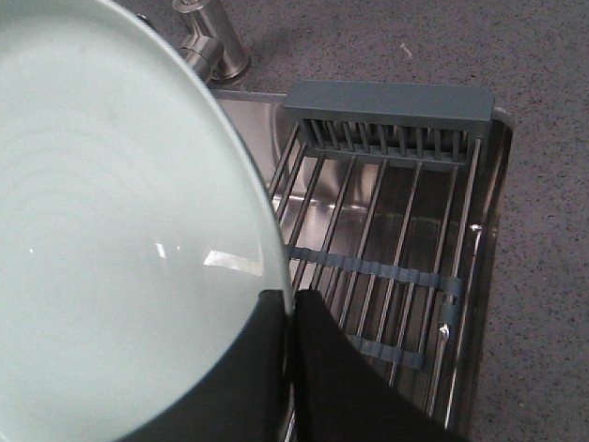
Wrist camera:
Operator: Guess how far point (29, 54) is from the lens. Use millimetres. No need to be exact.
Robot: approximately 160 mm
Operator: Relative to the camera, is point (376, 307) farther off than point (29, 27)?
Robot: yes
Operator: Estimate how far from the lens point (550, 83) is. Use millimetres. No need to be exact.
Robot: approximately 395 mm
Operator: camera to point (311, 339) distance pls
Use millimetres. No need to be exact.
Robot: approximately 91 mm
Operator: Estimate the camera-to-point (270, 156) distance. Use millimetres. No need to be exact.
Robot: approximately 508 mm
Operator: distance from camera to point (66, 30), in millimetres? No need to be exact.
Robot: approximately 154 mm
